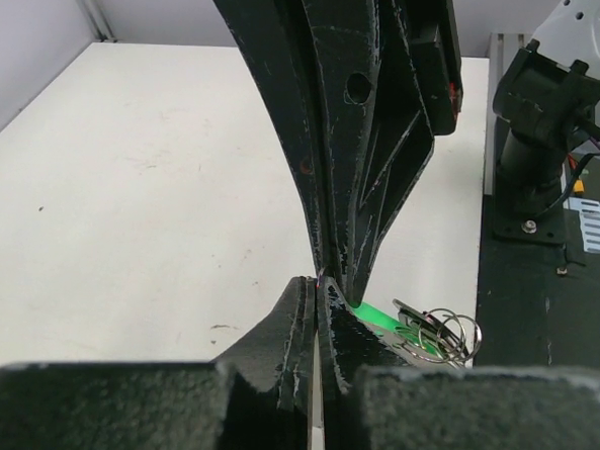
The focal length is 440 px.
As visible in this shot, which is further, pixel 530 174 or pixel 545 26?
pixel 530 174

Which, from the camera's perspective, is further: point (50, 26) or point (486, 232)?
point (50, 26)

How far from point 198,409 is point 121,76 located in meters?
0.800

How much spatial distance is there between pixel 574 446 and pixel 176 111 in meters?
0.676

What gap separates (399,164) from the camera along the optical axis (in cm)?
17.8

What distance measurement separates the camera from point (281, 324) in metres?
0.099

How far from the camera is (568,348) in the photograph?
358 millimetres

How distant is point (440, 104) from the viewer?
6.52 inches

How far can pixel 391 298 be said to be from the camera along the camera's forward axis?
411mm

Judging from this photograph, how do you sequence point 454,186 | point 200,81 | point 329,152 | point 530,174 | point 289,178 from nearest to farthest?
point 329,152, point 530,174, point 454,186, point 289,178, point 200,81

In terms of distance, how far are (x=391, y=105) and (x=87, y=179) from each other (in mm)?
526

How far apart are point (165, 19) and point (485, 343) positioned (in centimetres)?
77.1

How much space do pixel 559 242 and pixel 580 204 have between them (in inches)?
2.59

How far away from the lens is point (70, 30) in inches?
31.87

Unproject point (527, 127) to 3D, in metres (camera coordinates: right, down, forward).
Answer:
(0.210, -0.090, 0.396)

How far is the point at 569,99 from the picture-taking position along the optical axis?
366mm

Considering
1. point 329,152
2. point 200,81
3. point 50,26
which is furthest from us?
point 50,26

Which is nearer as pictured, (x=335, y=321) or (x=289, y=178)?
(x=335, y=321)

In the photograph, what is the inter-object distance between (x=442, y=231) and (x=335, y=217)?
0.334 meters

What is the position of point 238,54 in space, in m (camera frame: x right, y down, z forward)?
(-0.100, -0.280, 0.728)

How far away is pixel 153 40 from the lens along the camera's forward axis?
863mm

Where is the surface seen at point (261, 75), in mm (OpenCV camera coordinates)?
(-12, -46, 136)

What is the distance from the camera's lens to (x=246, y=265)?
463mm
